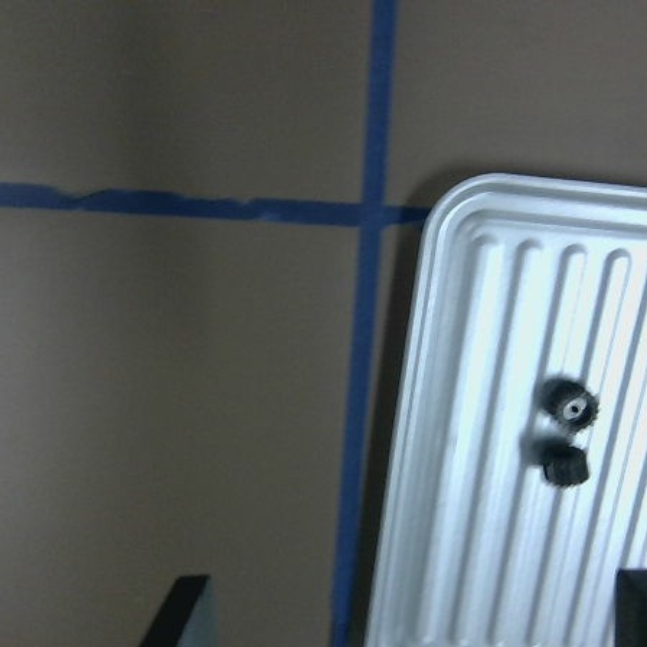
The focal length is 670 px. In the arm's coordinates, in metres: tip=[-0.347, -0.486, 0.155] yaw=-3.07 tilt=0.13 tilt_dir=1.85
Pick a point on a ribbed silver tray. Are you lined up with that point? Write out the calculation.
Ribbed silver tray: at (603, 542)
Where the gripper would land: (377, 400)
Gap right in the image: about 0.112 m
Gap up in the image: about -0.078 m
Image right, in the arm's axes = (cos(yaw), sin(yaw)) = (cos(-3.07), sin(-3.07)) = (-0.997, -0.072)
Image up, in the arm's axes = (-sin(yaw), cos(yaw)) = (0.072, -0.997)
Move = gap right * image right + gap up * image up = 0.112 * (-0.997, -0.072) + (-0.078) * (0.072, -0.997) = (-0.117, 0.070) m
New position = tip + move = (-0.347, -0.486) + (-0.117, 0.070) = (-0.464, -0.416) m
Distance to move = sqrt((-0.117)^2 + 0.070^2) = 0.136 m
Lined up (within 0.02 m)? 0.136 >= 0.02, so no
